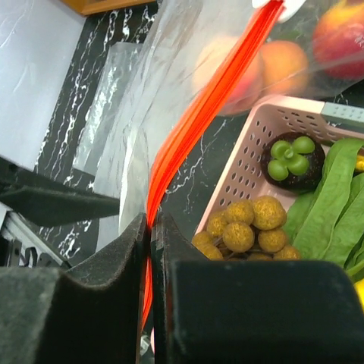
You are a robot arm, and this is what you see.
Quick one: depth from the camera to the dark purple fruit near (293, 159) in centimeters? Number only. 28.8
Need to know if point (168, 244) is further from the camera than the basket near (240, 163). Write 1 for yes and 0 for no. 0
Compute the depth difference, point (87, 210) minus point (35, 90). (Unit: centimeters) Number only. -47.6
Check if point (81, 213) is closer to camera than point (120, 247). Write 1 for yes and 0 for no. 0
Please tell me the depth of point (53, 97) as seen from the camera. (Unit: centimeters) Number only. 71.8
